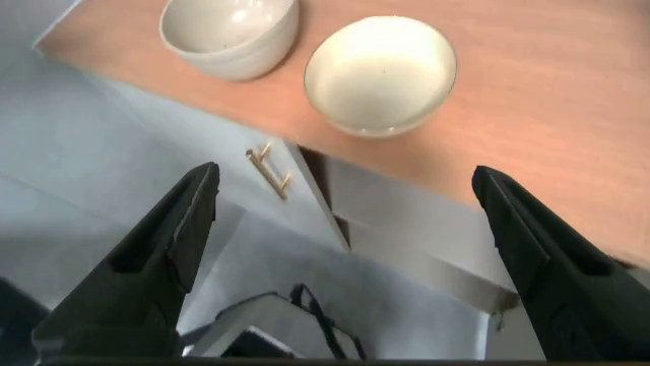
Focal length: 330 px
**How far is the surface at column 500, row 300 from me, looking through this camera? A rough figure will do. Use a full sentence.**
The depth of the surface at column 500, row 300 is 798 mm.

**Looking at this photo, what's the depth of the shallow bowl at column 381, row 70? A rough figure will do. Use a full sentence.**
The photo places the shallow bowl at column 381, row 70 at a depth of 350 mm.

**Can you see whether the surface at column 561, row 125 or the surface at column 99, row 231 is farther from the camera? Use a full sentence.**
Comparing the surface at column 99, row 231 and the surface at column 561, row 125, the more distant object is the surface at column 99, row 231.

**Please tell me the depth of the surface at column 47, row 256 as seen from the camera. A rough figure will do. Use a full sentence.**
Seen from the camera, the surface at column 47, row 256 lies at a depth of 647 mm.

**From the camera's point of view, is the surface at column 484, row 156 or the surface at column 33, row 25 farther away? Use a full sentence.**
From the camera's viewpoint, the farther of the surface at column 33, row 25 and the surface at column 484, row 156 is the surface at column 33, row 25.

